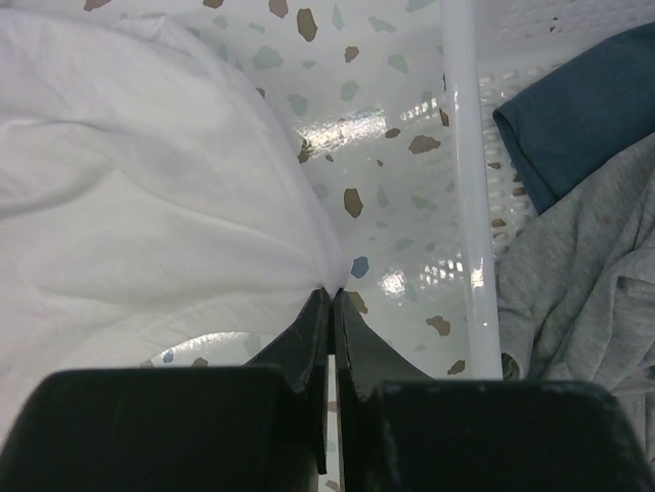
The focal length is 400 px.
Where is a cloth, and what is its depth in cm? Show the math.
Location: (587, 110)
Endpoints: (561, 66), (618, 151)
Span in pixels = sqrt((618 - 561)**2 + (151 - 66)**2) = 102 px
Physical span ~ 6.3 cm
Depth = focal length * physical span / span in pixels = 400 * 6.3 / 102 = 24.7 cm
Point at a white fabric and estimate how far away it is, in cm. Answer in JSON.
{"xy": [165, 222], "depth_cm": 26.8}
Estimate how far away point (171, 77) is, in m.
0.244
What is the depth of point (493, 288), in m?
0.181
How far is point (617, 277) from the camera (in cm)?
21.4
